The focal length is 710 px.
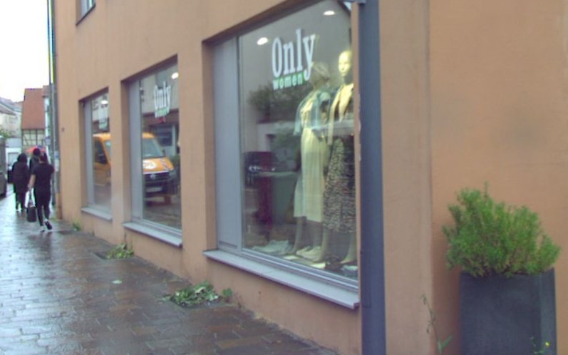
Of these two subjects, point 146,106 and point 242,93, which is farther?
point 146,106

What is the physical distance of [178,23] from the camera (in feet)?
27.0

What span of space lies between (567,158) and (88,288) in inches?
462

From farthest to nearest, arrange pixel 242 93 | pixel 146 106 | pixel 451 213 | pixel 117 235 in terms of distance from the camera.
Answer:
pixel 117 235 > pixel 146 106 > pixel 242 93 > pixel 451 213

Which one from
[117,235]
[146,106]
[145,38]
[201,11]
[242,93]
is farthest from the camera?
[117,235]

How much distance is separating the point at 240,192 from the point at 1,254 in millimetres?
5938

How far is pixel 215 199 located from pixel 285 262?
1640mm

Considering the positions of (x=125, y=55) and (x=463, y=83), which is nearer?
(x=463, y=83)

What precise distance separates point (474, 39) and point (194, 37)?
4.10 meters

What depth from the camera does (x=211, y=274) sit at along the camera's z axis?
753cm

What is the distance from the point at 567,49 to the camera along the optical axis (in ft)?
14.9

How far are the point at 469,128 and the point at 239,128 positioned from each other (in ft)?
10.5

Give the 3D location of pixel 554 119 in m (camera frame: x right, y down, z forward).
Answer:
(1.59, -0.34, 4.53)

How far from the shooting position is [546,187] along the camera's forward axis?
4.50 metres

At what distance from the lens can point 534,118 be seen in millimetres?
4476

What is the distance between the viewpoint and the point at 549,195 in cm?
452

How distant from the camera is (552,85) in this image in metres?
4.51

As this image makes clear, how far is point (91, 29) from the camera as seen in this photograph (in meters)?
12.9

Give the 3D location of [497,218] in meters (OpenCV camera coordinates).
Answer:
(1.11, 0.21, 4.00)

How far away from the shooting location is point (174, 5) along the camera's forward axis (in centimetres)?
832

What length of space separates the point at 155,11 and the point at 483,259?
634 centimetres

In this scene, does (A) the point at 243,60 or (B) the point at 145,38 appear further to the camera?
(B) the point at 145,38

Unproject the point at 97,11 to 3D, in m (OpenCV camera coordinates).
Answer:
(-3.31, -2.86, 12.26)
